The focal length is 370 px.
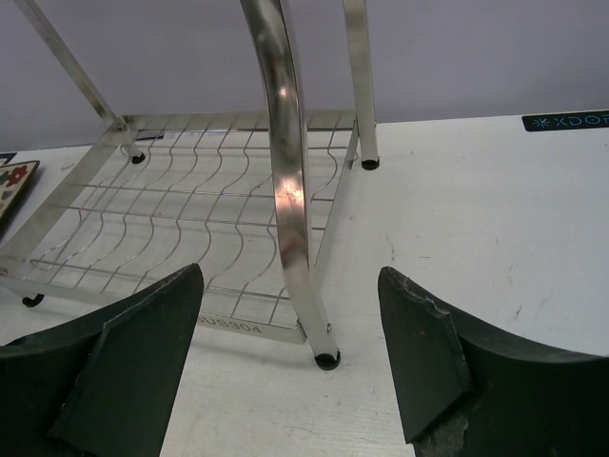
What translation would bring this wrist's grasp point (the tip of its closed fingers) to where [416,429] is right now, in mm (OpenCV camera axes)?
(36, 36, -50)

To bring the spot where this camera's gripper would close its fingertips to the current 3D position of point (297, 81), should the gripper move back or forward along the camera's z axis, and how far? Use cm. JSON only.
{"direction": "forward", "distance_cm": 3.9}

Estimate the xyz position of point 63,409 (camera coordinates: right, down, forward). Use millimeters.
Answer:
(-43, 31, 65)

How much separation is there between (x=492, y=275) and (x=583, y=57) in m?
0.31

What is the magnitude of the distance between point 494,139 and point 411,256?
21.1 centimetres

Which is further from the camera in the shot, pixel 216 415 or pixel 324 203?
pixel 324 203

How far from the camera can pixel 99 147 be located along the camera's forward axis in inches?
20.54

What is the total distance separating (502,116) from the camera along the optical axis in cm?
49.6

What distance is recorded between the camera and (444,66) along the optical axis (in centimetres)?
47.5

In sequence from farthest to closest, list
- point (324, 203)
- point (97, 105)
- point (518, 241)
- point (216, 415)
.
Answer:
point (97, 105) > point (324, 203) > point (518, 241) > point (216, 415)

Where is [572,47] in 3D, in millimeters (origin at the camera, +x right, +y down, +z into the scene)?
(316, -221, 435)

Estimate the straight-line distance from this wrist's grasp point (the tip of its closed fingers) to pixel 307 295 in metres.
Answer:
0.10

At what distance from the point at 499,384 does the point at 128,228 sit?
1.725 ft

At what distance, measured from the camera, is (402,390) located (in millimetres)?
115

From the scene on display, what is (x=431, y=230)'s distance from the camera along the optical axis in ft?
1.32

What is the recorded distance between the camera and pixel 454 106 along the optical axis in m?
0.51

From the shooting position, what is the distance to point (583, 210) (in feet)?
1.25

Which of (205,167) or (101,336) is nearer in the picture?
(101,336)

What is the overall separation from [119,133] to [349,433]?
20.27 inches

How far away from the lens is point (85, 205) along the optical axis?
22.22 inches

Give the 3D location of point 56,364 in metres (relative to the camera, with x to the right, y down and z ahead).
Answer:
(-0.043, 0.022, 0.063)

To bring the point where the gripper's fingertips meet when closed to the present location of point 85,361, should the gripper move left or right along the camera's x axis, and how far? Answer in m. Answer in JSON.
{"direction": "left", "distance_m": 0.036}

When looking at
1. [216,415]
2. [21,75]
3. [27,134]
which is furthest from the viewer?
[27,134]

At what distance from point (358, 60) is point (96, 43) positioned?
0.40 meters

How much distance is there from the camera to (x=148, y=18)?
1.597 ft

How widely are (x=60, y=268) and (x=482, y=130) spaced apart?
0.58 metres

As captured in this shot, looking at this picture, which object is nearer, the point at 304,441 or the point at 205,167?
the point at 304,441
